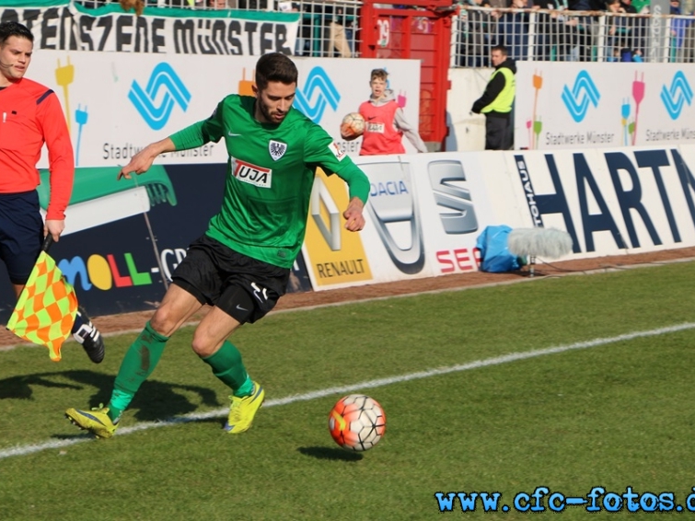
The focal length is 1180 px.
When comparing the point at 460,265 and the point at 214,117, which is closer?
the point at 214,117

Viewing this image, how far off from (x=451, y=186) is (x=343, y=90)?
12.4 feet

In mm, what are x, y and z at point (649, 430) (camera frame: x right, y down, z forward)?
(1812, 1020, 7104)

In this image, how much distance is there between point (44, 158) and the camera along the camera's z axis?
12.6 m

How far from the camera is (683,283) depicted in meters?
13.2

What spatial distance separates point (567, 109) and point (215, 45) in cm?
842

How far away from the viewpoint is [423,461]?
6.44 metres

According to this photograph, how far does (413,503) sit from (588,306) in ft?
20.7

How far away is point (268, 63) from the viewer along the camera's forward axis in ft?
20.4

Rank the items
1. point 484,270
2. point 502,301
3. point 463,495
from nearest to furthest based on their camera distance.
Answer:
point 463,495, point 502,301, point 484,270

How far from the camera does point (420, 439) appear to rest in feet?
22.6

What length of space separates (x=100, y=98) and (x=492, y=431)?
8.53m

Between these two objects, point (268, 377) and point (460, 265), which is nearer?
point (268, 377)

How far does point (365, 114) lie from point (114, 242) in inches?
215

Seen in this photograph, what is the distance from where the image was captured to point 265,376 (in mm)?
8590

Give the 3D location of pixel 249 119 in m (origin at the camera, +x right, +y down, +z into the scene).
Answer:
(-0.54, -0.79, 6.57)

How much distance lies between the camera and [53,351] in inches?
284

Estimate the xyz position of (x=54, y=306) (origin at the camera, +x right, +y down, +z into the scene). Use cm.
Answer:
(-182, 29, 736)

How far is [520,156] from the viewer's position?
48.7 feet

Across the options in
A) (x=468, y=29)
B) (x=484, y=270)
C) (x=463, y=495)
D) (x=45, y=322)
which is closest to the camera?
(x=463, y=495)

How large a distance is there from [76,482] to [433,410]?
2524 millimetres

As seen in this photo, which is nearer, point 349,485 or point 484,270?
point 349,485

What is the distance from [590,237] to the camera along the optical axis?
1522cm
